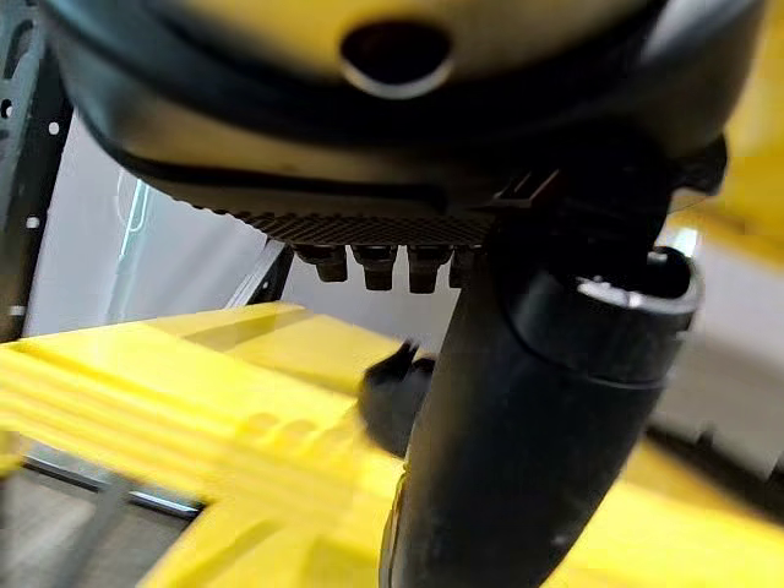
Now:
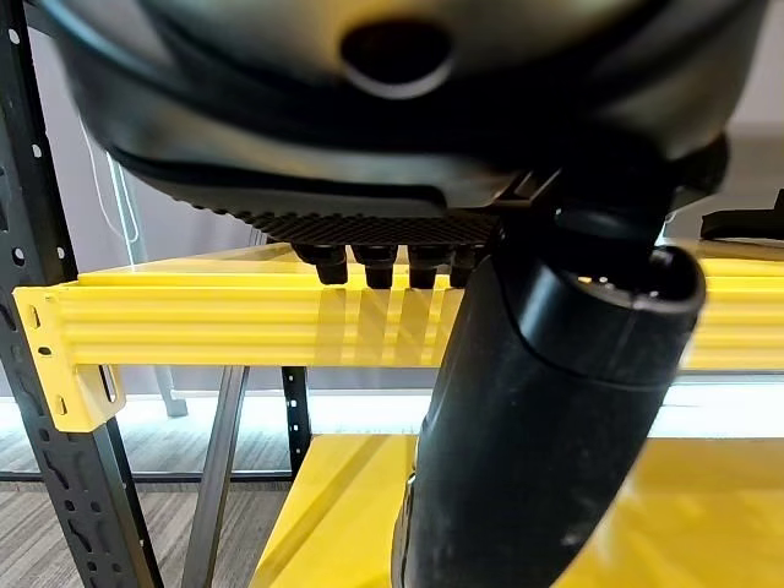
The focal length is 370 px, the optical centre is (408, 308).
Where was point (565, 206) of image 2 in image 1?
on the gripper
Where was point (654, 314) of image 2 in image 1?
on the gripper
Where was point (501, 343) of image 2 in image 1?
on the gripper
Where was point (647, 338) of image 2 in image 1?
on the gripper
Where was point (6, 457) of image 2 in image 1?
out of view
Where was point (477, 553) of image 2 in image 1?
on the gripper
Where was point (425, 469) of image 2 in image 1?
on the gripper
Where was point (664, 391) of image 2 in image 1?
on the gripper
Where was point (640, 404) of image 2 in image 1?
on the gripper
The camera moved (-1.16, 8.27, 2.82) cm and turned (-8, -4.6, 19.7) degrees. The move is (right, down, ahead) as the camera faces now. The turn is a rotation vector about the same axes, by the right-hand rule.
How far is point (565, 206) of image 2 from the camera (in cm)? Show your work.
Match in image 1: it moves with the camera, so can't triangulate
Estimated depth ~ 6.7 cm
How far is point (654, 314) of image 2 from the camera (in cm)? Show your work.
Match in image 1: it moves with the camera, so can't triangulate
Estimated depth ~ 6.2 cm
